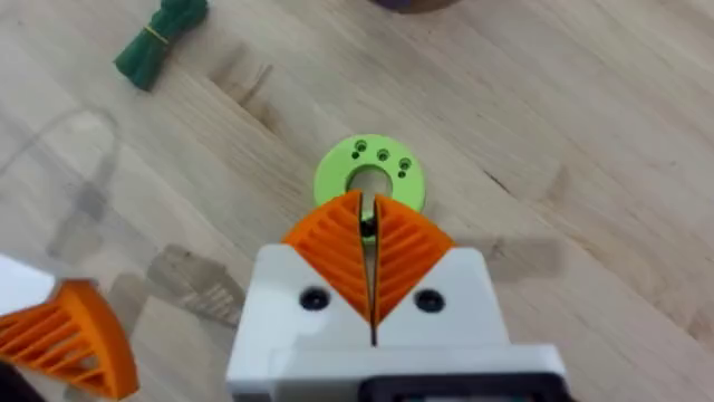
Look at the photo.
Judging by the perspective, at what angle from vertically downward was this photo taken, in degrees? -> 8°.
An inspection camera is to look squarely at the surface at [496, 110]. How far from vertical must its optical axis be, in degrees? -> 0°.
